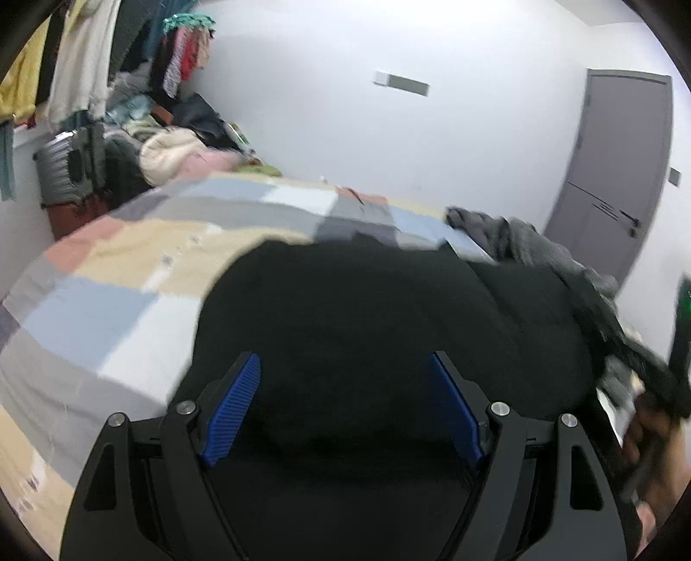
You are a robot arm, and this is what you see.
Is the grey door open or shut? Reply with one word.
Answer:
Shut
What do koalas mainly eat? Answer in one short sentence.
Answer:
Koalas mainly eat eucalyptus leaves.
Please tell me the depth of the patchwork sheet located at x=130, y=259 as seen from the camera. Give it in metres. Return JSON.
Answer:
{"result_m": 0.37}
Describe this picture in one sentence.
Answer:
A gripper's two jaws with blue pads point at a black piece of fabric on a bed with a patchwork-patterned sheet, with piled clothes, a suitcase and a grey door in the background.
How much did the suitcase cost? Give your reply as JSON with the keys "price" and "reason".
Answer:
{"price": null, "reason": "The photo can't show what the suitcase cost."}
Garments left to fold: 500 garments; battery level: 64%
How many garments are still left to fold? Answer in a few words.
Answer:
500 garments
